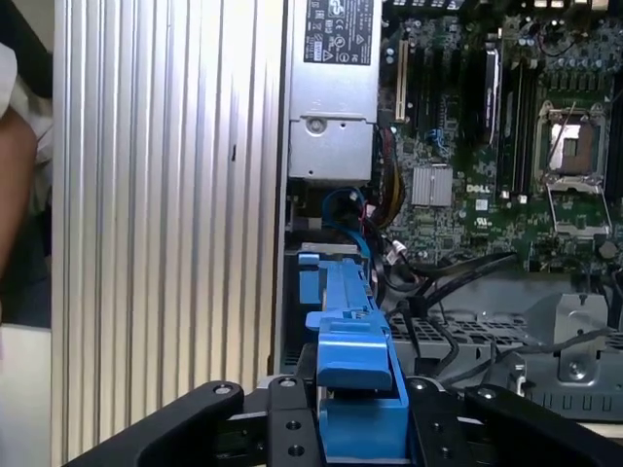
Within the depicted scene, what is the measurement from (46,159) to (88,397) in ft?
1.363

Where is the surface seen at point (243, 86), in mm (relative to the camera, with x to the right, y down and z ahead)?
(-80, -178, 450)

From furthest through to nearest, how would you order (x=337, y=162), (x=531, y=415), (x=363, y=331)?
1. (x=337, y=162)
2. (x=363, y=331)
3. (x=531, y=415)

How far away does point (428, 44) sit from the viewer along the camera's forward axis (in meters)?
0.416

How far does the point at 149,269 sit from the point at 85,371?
15.0 centimetres

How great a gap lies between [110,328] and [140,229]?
12.7 centimetres

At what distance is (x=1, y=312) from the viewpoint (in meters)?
0.628

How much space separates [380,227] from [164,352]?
0.991 feet

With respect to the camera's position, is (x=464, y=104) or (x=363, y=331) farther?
(x=464, y=104)

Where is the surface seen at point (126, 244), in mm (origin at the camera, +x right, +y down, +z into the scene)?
(-223, 8, 458)

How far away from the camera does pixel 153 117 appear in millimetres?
452

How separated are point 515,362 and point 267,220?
0.290 metres

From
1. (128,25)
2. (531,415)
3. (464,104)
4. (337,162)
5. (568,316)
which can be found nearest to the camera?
(531,415)

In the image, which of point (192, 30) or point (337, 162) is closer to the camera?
point (337, 162)

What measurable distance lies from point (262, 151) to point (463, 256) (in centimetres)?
26.2

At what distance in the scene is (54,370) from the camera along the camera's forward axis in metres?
0.470

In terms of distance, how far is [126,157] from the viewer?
0.453 meters

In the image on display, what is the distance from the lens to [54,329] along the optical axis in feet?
1.531

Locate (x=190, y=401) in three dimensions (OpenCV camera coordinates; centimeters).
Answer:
(-3.2, 4.3, 10.0)

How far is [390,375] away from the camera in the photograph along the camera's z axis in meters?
0.103

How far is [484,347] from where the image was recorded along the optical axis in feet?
1.185

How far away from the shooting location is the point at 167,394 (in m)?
0.469

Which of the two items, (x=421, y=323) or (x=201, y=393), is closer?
(x=201, y=393)
